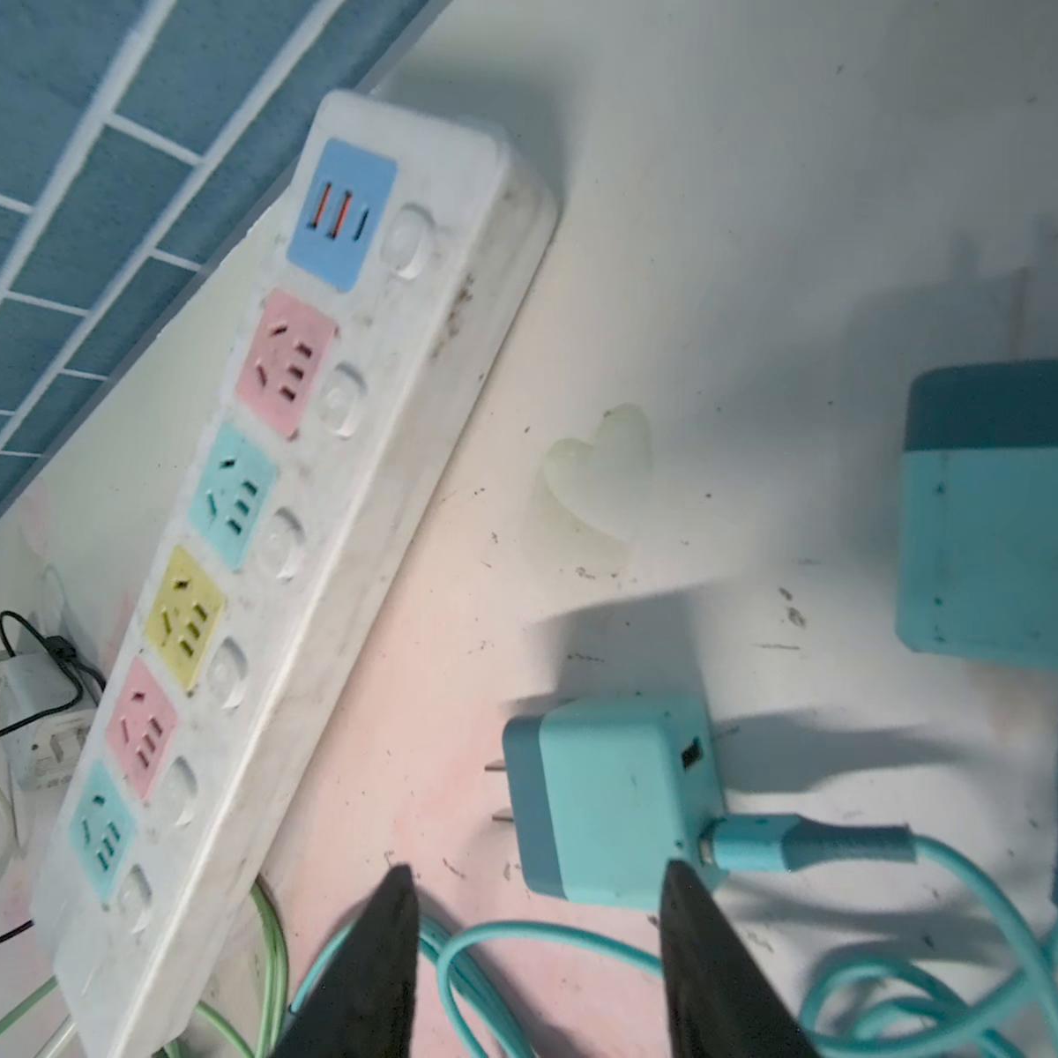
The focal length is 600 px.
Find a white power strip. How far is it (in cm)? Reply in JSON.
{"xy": [395, 277], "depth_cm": 15.6}
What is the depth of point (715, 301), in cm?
14.5
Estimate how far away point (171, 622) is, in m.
0.20
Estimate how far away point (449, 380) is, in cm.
16.3
